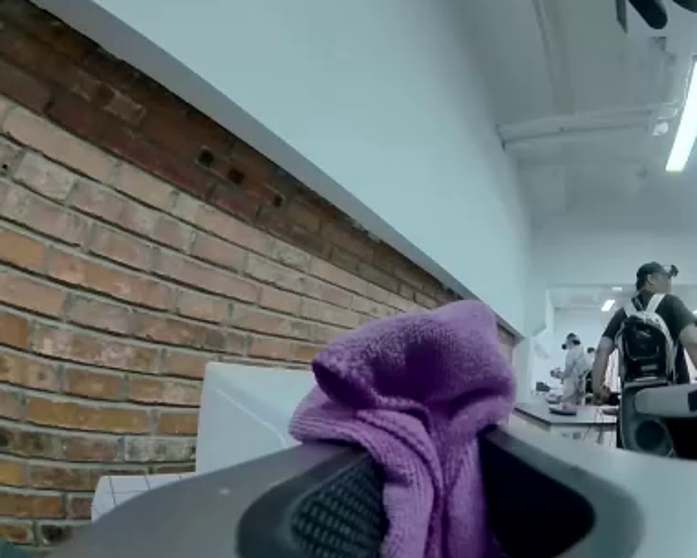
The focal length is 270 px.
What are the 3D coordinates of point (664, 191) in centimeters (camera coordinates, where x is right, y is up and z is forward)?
(324.5, 103.2, 165.1)

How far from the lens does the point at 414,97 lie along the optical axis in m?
0.903

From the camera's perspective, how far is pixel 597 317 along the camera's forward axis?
123.78 inches

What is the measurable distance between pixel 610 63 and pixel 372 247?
2199mm

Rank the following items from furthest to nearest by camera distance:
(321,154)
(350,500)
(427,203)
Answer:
(427,203), (321,154), (350,500)

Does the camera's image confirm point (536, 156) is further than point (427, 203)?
Yes

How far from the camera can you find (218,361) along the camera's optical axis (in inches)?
23.33

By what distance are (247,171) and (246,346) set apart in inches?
15.76

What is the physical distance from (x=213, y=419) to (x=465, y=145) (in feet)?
4.846

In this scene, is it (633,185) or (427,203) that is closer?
(427,203)

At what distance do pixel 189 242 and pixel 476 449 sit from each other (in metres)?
0.617

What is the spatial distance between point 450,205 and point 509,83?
143.8 cm

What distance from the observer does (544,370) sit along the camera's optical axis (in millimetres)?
3044

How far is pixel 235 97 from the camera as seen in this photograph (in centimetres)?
47.0

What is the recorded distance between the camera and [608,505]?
0.032m

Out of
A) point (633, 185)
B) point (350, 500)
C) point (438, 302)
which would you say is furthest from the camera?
point (633, 185)

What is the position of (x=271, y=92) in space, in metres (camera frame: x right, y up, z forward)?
(-0.172, 0.371, 0.520)

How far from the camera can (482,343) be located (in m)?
0.091

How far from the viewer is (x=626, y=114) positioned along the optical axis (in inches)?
43.25

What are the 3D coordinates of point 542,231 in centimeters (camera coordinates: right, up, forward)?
(227.7, 60.9, 275.3)

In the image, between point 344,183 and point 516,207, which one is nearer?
point 344,183

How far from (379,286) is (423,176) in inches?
16.98

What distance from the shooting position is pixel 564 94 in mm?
1475
